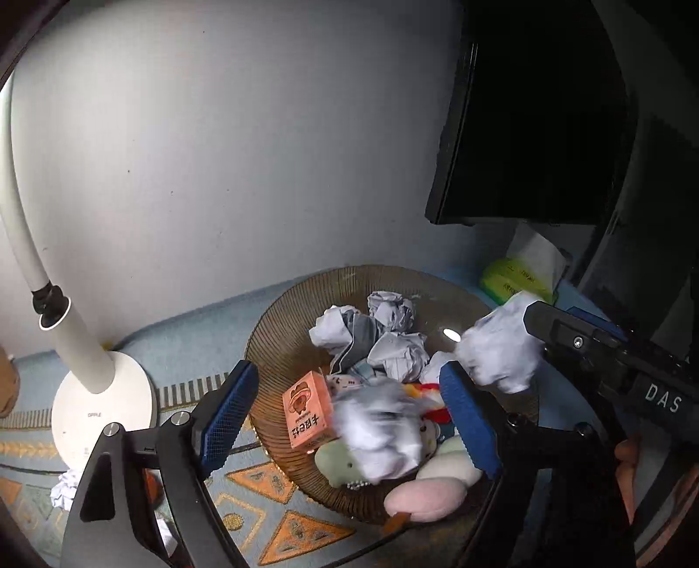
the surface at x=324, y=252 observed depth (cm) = 33
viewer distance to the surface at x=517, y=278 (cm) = 39
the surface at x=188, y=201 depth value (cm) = 21
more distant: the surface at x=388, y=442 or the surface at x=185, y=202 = surface at x=185, y=202
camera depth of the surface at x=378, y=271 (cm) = 31
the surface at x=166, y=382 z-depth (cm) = 23
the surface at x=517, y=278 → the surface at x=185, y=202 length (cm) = 49
